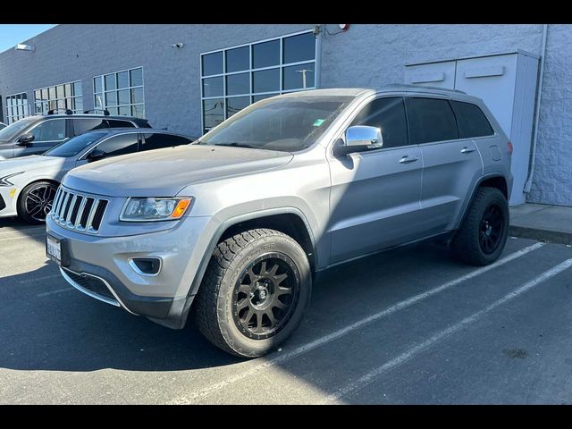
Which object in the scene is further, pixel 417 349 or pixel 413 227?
pixel 413 227

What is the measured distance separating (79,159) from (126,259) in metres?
5.45

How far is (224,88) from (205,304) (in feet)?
41.3

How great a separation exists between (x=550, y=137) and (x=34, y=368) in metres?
8.35

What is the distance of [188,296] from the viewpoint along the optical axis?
9.48 feet

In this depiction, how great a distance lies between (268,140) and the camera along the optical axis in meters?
3.90

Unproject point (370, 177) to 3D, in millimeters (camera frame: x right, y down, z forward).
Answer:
(678, -298, 3826)

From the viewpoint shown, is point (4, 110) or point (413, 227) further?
point (4, 110)

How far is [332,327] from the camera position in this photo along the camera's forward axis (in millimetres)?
3730

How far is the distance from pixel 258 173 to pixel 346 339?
1.40 m

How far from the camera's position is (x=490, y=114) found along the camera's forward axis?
212 inches

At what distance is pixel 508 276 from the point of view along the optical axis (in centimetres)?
493

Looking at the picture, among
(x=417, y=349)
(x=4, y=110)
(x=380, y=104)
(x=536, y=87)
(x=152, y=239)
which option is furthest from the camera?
(x=4, y=110)

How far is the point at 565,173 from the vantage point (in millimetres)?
8133

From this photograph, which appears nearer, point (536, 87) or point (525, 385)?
point (525, 385)

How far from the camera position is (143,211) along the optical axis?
113 inches

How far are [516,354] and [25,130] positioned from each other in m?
9.27

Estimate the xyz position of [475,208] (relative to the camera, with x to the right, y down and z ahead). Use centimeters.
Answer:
(195, -6, 490)

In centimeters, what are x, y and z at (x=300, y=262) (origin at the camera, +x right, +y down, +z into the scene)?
(10, 33, 332)

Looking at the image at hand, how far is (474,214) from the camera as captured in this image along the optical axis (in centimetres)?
489

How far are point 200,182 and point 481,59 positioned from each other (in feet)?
21.5

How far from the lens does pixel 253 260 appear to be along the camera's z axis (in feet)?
10.1

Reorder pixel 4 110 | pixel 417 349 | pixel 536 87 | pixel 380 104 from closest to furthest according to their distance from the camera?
1. pixel 417 349
2. pixel 380 104
3. pixel 536 87
4. pixel 4 110
